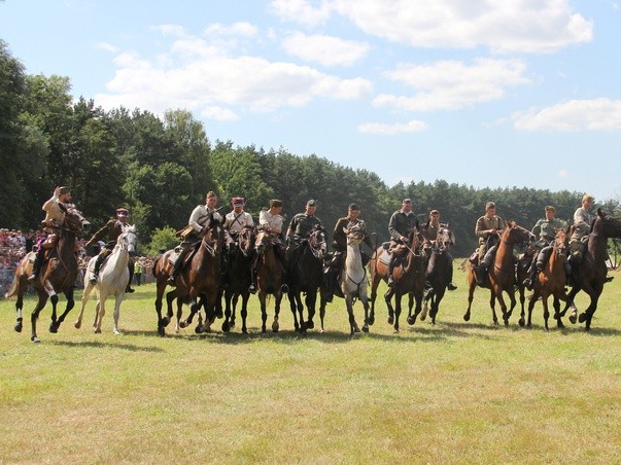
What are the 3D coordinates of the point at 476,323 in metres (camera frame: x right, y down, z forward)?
(4.40, 2.42, 21.65)

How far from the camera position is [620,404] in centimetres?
1058

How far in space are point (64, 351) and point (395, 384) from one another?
23.2 feet

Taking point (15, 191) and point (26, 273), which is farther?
point (15, 191)

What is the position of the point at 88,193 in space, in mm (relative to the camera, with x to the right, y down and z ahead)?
(-20084, -3487, 72306)

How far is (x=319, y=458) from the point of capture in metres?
8.16

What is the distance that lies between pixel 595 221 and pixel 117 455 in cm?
1441

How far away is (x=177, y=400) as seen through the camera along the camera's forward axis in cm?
1095

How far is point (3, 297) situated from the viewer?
32774 mm

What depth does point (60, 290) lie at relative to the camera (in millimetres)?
17219

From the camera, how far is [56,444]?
28.4ft

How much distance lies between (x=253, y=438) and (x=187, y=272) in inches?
359

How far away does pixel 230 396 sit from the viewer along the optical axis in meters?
11.3

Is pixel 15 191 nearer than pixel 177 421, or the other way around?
pixel 177 421

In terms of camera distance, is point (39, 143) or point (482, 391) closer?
point (482, 391)

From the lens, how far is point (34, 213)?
65.1 meters

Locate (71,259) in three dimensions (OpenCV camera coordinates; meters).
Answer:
(-5.09, 0.58, 17.06)

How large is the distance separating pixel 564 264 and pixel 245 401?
10.9 m

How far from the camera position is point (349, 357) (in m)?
14.7

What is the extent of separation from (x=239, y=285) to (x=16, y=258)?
2106 cm

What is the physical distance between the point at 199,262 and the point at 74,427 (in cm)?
808

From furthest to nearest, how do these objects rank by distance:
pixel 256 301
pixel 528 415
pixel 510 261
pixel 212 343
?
pixel 256 301 > pixel 510 261 > pixel 212 343 > pixel 528 415

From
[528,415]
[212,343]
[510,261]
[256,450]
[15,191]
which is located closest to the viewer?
[256,450]
